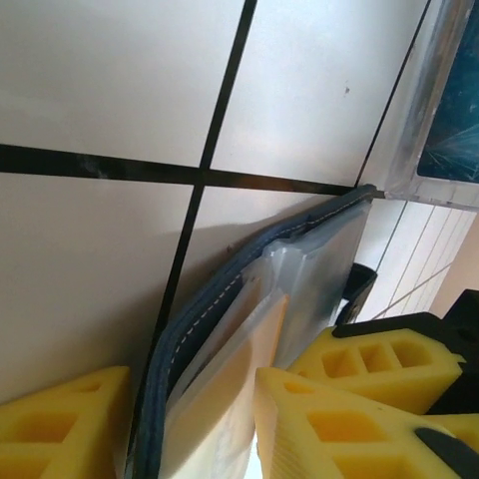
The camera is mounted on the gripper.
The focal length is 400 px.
1. The card holder at pixel [181, 330]: does the gripper go up or down in its camera picture to point straight at it?
up
2. What's the sideways correction so the jaws line up with the card holder at pixel [181, 330]?
0.3 centimeters to the left
